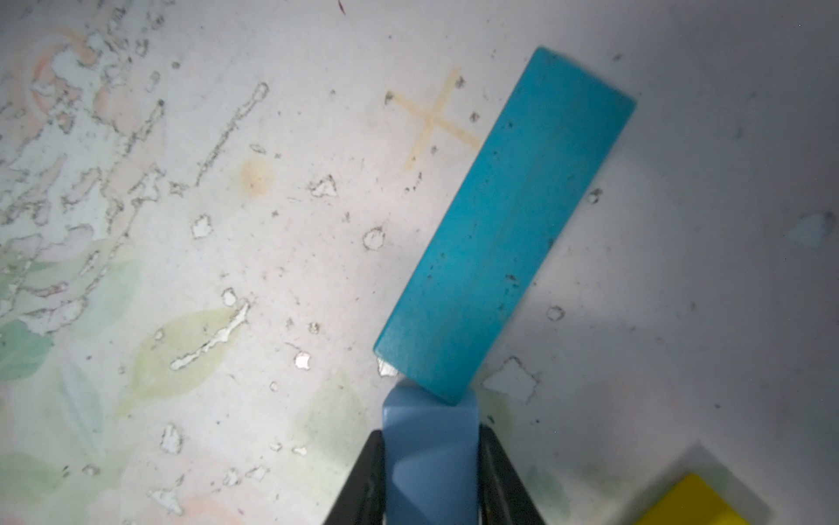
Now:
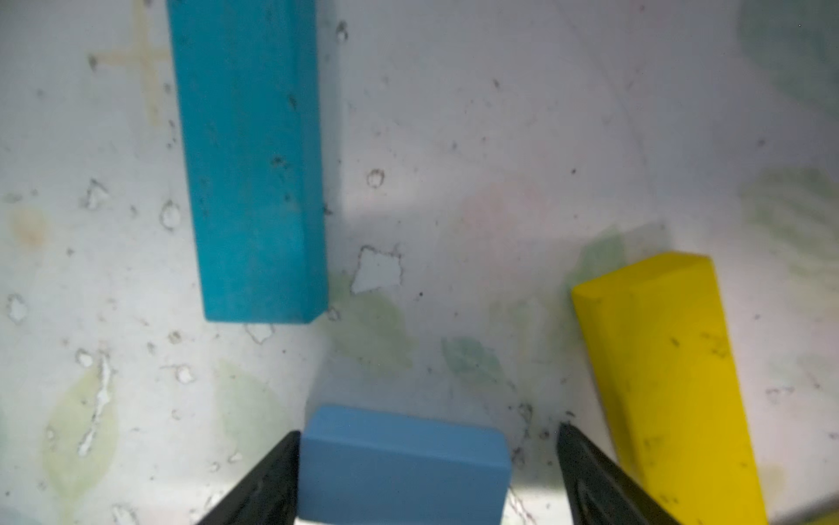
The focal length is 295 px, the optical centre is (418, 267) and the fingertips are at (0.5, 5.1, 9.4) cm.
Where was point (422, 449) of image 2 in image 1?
out of view
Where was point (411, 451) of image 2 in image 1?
out of view
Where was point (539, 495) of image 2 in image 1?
out of view
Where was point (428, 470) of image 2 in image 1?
out of view
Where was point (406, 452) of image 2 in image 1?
out of view
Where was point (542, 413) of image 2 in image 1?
out of view
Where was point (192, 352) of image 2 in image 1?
[321, 348]
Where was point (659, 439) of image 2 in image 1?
out of view
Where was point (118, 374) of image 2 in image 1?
[248, 325]
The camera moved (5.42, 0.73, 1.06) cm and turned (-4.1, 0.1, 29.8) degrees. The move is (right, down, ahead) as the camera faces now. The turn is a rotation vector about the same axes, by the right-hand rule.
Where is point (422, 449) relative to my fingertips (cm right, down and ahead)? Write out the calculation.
In image 1: out of view, so can't triangulate
Depth by eye ≈ 8.2 cm
Right of the camera ≈ 0.1 cm
Down from the camera ≈ 4.7 cm
Offset = (right, down, depth) - fingertips = (0.1, 4.7, 8.2) - (0.5, 5.1, 9.4) = (-0.4, -0.4, -1.2) cm
Between the fingers? yes
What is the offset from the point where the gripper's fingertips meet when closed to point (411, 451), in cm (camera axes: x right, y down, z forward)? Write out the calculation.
In image 1: out of view, so can't triangulate
Depth by eye ≈ 8.2 cm
Right of the camera ≈ -0.2 cm
Down from the camera ≈ 4.7 cm
Offset = (right, down, depth) - fingertips = (-0.2, 4.7, 8.2) - (0.5, 5.1, 9.4) = (-0.7, -0.4, -1.2) cm
Between the fingers? yes
